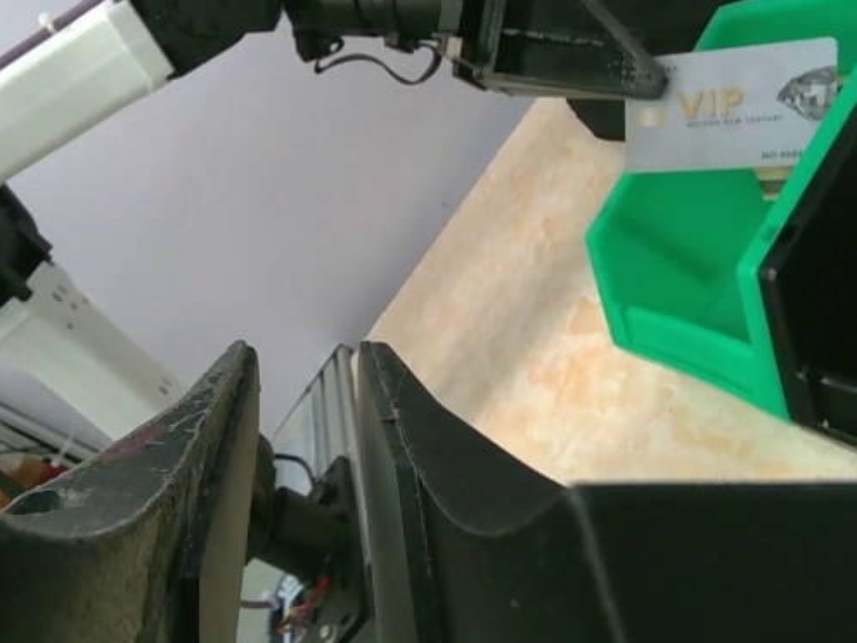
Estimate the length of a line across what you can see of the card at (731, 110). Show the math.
Actual span ≈ 5.3 cm
Opposite edges: (728, 49), (734, 168)
Apparent span = sqrt((734 - 728)^2 + (168 - 49)^2) = 119 px
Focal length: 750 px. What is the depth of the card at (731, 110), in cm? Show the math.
Depth = focal length * actual span / apparent span = 750 * 5.3 / 119 = 33.4 cm
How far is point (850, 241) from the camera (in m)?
0.27
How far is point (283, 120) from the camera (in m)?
0.81
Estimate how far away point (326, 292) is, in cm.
89.1
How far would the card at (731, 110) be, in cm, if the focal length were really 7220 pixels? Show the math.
Depth = focal length * actual span / apparent span = 7220 * 5.3 / 119 = 321.6 cm
